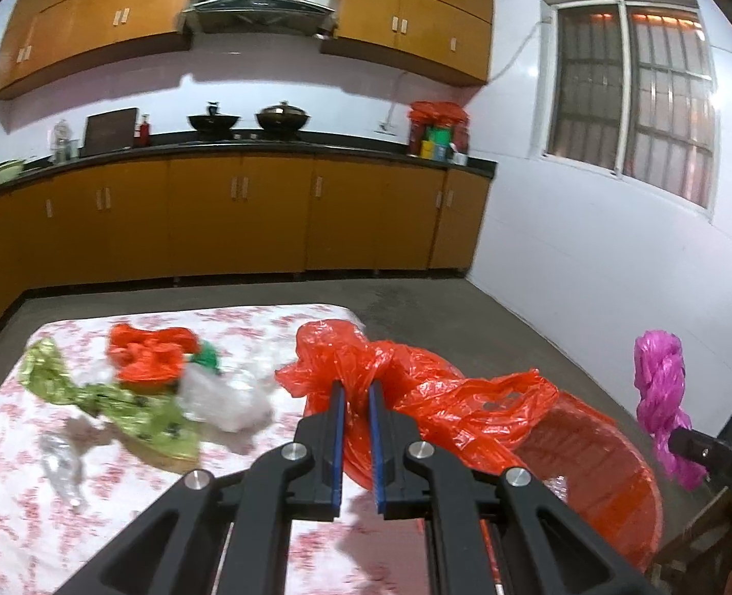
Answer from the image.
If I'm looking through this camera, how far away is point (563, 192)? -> Roughly 1405 millimetres
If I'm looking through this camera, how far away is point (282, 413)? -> Roughly 297 millimetres
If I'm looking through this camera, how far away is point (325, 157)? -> Roughly 1513 millimetres
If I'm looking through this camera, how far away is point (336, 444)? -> Roughly 81 millimetres
